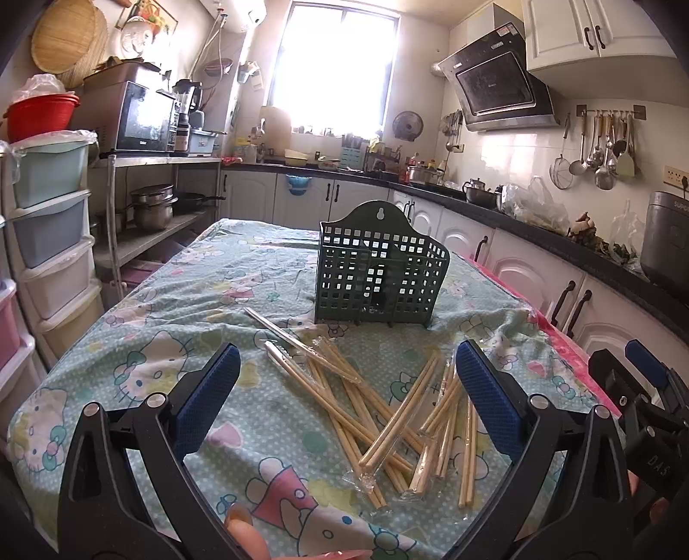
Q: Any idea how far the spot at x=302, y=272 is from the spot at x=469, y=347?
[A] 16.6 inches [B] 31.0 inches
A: [A] 16.6 inches
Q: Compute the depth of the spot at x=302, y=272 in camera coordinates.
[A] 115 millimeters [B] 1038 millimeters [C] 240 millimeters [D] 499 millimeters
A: [D] 499 millimeters
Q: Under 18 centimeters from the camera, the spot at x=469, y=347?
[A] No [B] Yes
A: [B] Yes
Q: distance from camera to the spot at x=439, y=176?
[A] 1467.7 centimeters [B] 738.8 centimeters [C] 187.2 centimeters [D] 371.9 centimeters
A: [C] 187.2 centimeters
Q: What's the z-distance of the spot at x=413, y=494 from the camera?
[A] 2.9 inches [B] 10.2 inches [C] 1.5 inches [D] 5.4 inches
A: [D] 5.4 inches
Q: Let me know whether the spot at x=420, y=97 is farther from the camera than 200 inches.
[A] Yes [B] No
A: [B] No
